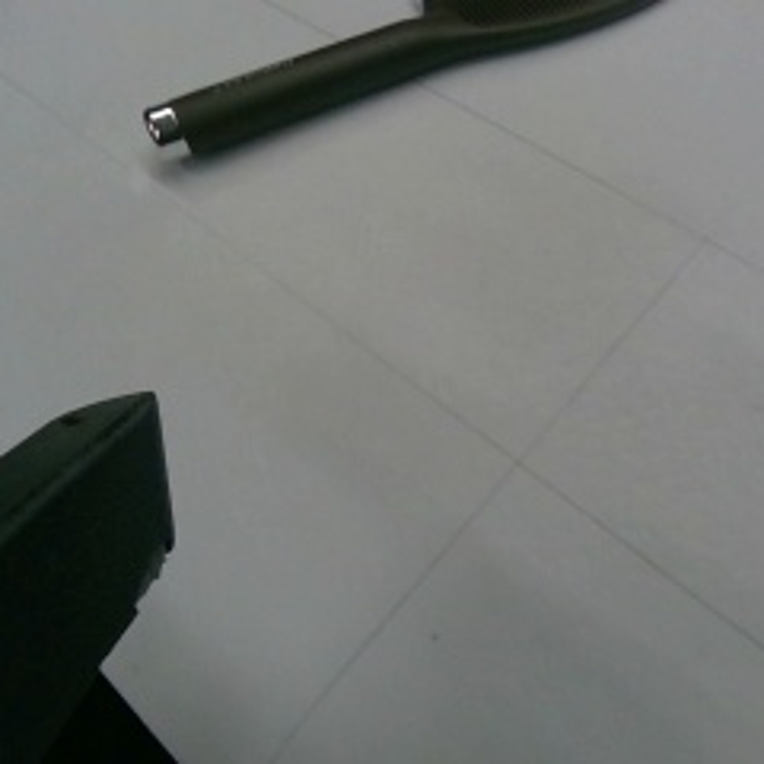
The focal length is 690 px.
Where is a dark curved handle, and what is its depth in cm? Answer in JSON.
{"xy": [304, 87], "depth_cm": 23.4}
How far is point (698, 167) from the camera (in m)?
0.225
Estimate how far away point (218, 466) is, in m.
0.195
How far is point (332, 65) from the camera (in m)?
0.236
